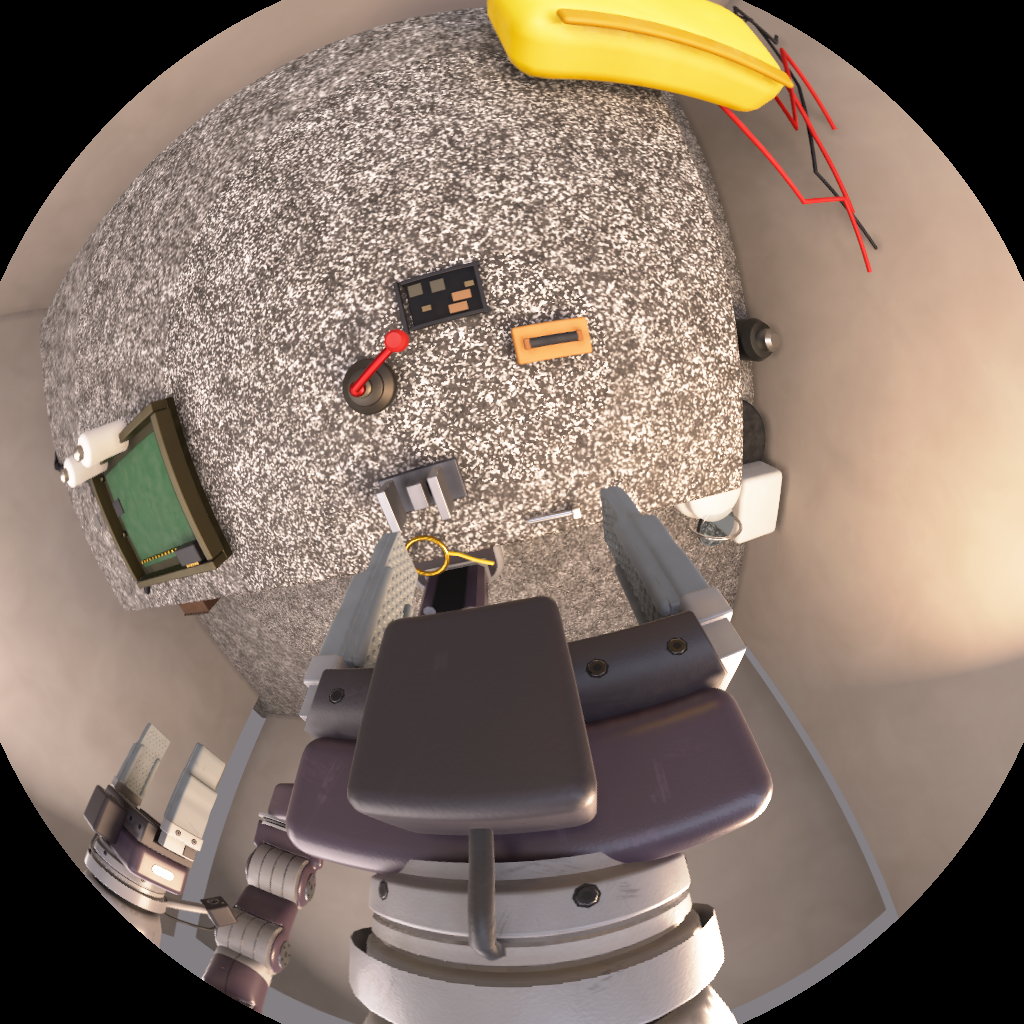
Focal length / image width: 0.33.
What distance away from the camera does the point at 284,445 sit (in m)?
0.575

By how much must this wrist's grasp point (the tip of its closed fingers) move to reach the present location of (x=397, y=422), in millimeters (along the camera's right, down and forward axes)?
(-205, -174, 422)

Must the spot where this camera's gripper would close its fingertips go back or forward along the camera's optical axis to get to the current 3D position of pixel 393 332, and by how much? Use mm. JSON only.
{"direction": "forward", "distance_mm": 269}

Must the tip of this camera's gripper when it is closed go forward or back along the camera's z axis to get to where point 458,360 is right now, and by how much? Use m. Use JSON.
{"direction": "forward", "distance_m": 0.385}

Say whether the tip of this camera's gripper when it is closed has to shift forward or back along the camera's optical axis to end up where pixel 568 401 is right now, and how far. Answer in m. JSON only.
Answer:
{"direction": "forward", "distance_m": 0.427}

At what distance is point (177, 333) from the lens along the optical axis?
427 millimetres

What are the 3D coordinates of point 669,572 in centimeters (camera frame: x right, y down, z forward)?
(4.7, 1.8, 9.3)

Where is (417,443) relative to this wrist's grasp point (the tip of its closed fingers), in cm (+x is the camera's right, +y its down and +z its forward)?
(-17.0, -13.7, 44.1)

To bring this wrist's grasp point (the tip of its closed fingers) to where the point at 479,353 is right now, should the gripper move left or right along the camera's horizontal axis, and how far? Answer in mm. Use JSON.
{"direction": "left", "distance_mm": 52}

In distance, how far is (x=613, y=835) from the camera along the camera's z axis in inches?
1.29

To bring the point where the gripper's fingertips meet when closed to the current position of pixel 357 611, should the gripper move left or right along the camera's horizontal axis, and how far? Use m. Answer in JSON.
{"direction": "left", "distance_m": 0.050}

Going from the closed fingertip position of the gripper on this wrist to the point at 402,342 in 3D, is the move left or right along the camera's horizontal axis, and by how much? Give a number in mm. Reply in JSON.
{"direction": "left", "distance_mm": 157}

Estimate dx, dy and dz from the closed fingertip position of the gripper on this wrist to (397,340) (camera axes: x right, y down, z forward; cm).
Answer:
(-16.3, -26.2, 27.4)

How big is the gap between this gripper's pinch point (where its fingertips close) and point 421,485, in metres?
0.447

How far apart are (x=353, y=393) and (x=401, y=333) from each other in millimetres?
127

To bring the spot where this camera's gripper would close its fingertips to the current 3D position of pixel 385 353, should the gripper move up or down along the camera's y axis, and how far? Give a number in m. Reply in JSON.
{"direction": "up", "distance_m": 0.251}

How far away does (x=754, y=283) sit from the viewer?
1017 mm

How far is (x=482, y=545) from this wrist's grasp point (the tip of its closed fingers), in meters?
0.543
